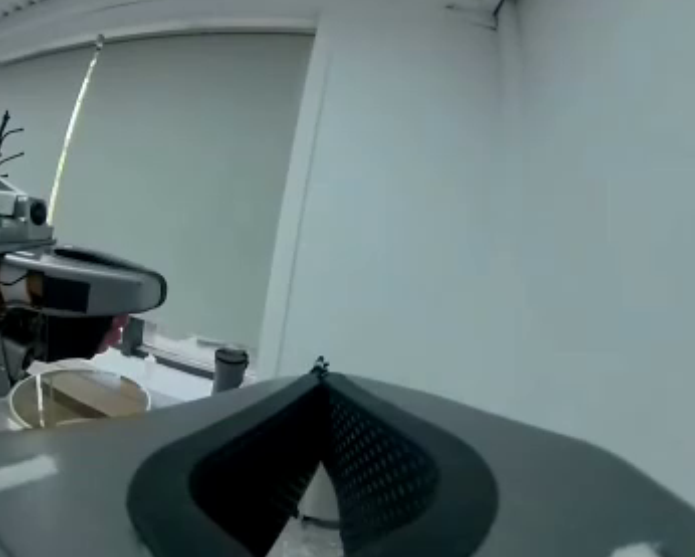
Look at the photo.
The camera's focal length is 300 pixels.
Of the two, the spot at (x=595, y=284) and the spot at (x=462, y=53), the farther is the spot at (x=462, y=53).
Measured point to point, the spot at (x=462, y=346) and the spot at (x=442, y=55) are 5.1 feet apart.
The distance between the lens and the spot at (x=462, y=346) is 4.7 feet.
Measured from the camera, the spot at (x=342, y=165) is 4.6 feet away.
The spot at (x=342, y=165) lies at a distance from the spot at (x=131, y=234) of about 4.4 feet.
